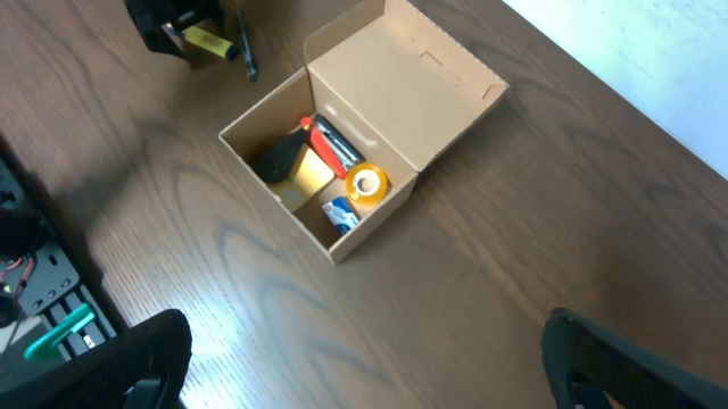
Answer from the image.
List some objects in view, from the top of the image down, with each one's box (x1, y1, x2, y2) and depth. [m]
1. cardboard box: [220, 0, 508, 264], 0.448 m
2. black object: [237, 0, 258, 82], 0.570 m
3. black object: [314, 115, 364, 172], 0.504 m
4. red utility knife: [300, 117, 347, 180], 0.505 m
5. black object: [253, 128, 308, 184], 0.483 m
6. orange tape roll: [346, 162, 388, 206], 0.502 m
7. blue and white packet: [322, 197, 359, 235], 0.481 m

